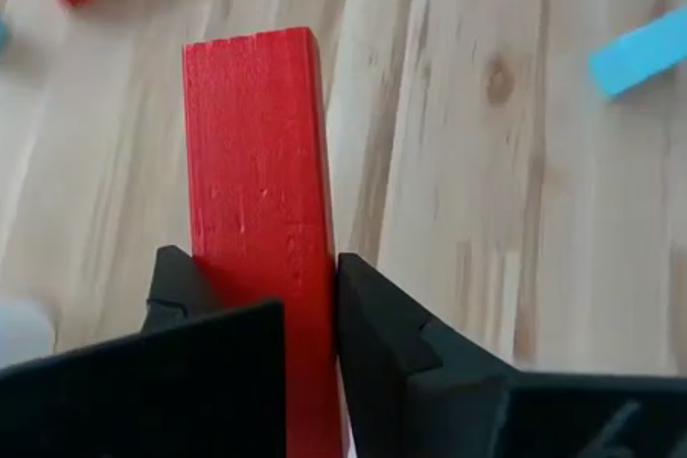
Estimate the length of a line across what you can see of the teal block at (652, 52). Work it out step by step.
Actual size ≈ 2.9 cm
Opposite edges: (640, 28), (661, 70)
Size in pixels = √((661 - 640)² + (70 - 28)²) = 47 px
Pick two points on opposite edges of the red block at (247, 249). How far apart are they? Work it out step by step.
Actual size ≈ 2.7 cm
Opposite edges: (194, 253), (331, 245)
Size in pixels = √((331 - 194)² + (253 - 245)²) = 137 px
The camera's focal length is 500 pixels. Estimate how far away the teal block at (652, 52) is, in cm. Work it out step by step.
Depth = focal length · actual size / size in pixels = 500 · 2.9 / 47 = 30.9 cm
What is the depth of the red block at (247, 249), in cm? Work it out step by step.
Depth = focal length · actual size / size in pixels = 500 · 2.7 / 137 = 9.9 cm
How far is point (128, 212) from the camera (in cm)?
30.0
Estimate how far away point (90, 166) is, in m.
0.304
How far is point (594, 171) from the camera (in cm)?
31.4
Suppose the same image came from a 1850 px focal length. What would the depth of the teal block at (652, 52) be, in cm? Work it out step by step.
Depth = focal length · actual size / size in pixels = 1850 · 2.9 / 47 = 114.1 cm
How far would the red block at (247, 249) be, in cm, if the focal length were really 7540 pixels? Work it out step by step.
Depth = focal length · actual size / size in pixels = 7540 · 2.7 / 137 = 148.6 cm
